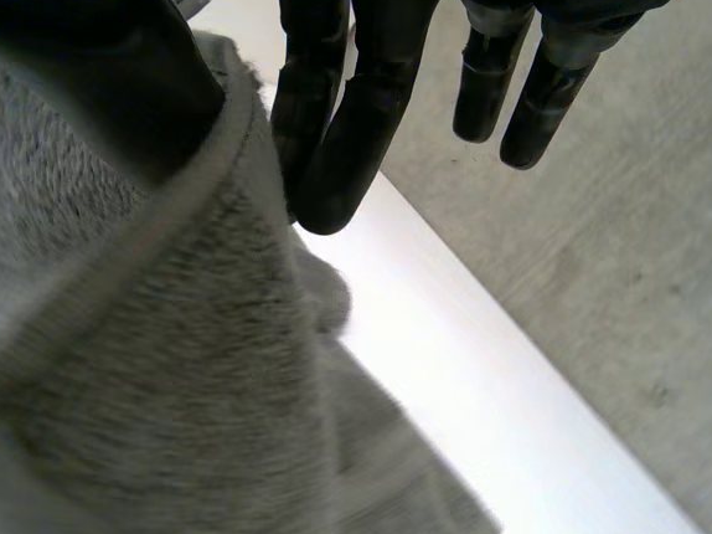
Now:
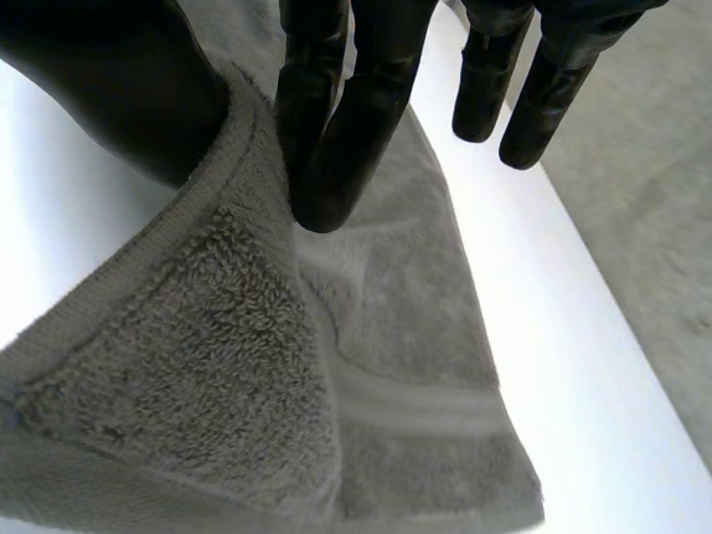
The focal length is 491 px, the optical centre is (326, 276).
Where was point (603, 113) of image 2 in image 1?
[496, 187]
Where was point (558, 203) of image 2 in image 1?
[478, 285]
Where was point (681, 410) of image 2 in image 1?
[672, 494]
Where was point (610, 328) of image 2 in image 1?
[574, 419]
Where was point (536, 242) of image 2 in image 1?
[472, 343]
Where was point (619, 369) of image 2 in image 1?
[599, 469]
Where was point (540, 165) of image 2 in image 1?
[448, 249]
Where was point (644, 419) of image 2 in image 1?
[645, 525]
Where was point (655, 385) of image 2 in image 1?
[637, 472]
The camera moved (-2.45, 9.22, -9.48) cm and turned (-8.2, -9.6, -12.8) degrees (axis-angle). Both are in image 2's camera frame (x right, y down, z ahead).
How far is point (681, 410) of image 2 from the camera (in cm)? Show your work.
In image 1: (672, 494)
Lens distortion: small
Corrected for the turn = (672, 494) rotated by (8.2, 9.6, 12.8) degrees = (725, 521)
Disparity in y = 521 - 410 = 111 px
Pixels from centre = 521 - 276 = 245 px
Depth = (focal length * move down - pixels from centre * move ahead) / disparity = (491 * 9.22 - 245 * (-9.48)) / 111 = (4527.02 - (-2322.6)) / 111 = 6849.62 / 111 = 61.7 cm
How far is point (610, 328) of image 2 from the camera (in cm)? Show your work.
In image 1: (574, 419)
Lens distortion: small
Corrected for the turn = (574, 419) rotated by (8.2, 9.6, 12.8) degrees = (640, 419)
Disparity in y = 419 - 328 = 91 px
Pixels from centre = 419 - 276 = 143 px
Depth = (focal length * move down - pixels from centre * move ahead) / disparity = (491 * 9.22 - 143 * (-9.48)) / 91 = (4527.02 - (-1355.64)) / 91 = 5882.66 / 91 = 64.6 cm
